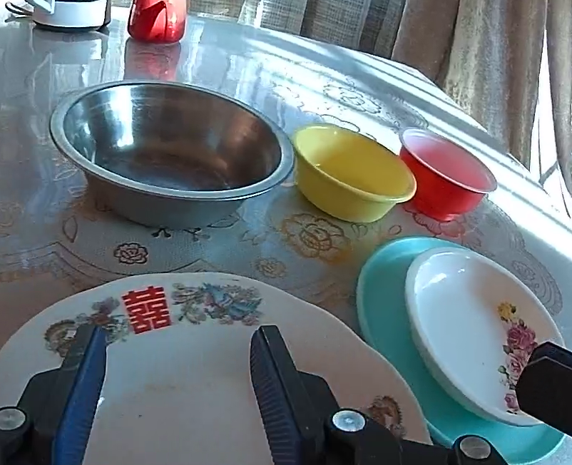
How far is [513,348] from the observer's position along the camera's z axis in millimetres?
299

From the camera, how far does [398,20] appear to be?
1095 millimetres

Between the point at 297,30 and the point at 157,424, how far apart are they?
1.192 m

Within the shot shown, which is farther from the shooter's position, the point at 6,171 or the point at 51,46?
the point at 51,46

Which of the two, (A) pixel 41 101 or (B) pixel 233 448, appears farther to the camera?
(A) pixel 41 101

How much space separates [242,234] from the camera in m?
0.315

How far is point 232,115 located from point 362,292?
185 millimetres

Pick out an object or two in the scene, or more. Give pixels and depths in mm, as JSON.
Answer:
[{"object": "red bowl", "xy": [447, 182], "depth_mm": 383}, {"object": "red mug", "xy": [156, 13], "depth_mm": 566}, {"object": "steel bowl", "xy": [172, 157], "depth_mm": 359}, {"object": "teal plate", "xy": [386, 293], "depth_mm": 298}, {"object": "yellow bowl", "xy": [351, 172], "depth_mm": 423}, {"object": "rose plate", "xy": [472, 336], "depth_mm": 293}]

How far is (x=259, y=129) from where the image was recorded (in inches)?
13.83

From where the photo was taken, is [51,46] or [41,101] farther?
[51,46]

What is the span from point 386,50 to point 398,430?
1.165 m

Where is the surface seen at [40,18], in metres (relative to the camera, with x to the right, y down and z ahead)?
(-0.367, -0.341, 0.548)

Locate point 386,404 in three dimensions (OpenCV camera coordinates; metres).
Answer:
(0.052, 0.082, 0.199)

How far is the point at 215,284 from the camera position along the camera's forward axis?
0.711ft

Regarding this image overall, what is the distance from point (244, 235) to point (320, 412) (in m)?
0.234

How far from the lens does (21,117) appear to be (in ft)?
1.149

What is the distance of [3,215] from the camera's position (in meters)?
0.251

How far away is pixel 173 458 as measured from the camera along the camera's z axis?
0.169m
